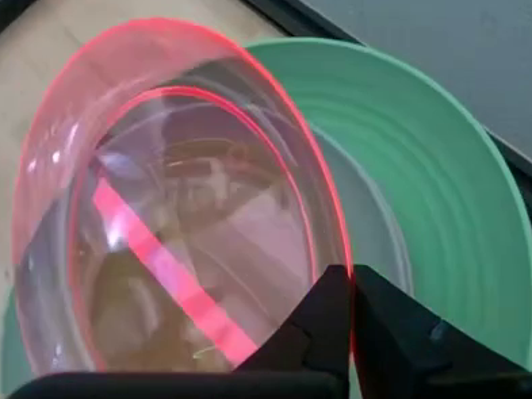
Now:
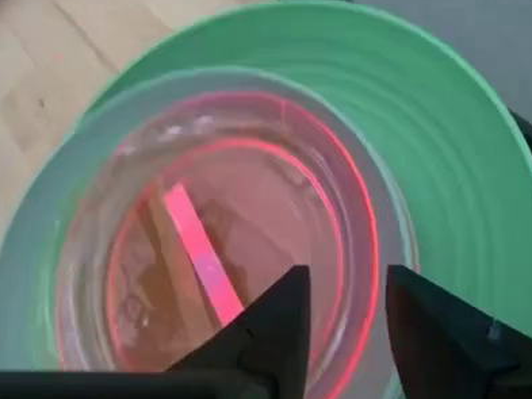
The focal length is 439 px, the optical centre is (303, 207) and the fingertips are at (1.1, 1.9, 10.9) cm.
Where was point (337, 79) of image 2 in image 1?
[339, 112]
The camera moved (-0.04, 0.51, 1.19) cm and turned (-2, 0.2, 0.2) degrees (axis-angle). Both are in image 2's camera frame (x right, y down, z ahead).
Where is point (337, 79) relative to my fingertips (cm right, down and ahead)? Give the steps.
Same point in image 1: (339, 112)
Lens distortion: small
Corrected for the turn = (339, 112) rotated by (2, -0.2, -0.2) degrees = (337, 96)
Disparity in y = 96 - 79 = 17 px
Pixels from centre = 96 - 207 = -111 px
Depth = (focal length * move down - pixels from centre * move ahead) / disparity = (439 * 0.51 - (-111) * 1.19) / 17 = (223.89 - (-132.09)) / 17 = 355.98 / 17 = 20.9 cm
Right of the camera = (x - centre x) * depth / focal length = (337 - 303) * 20.9 / 439 = 1.6 cm
Down from the camera = (y - centre y) * depth / focal length = (79 - 207) * 20.9 / 439 = -6.1 cm
From the fingertips = (right, down, depth) - fingertips = (1.6, -6.1, 20.9) - (1.1, 1.9, 10.9) = (0.5, -8.0, 10.0) cm
Between the fingers? no
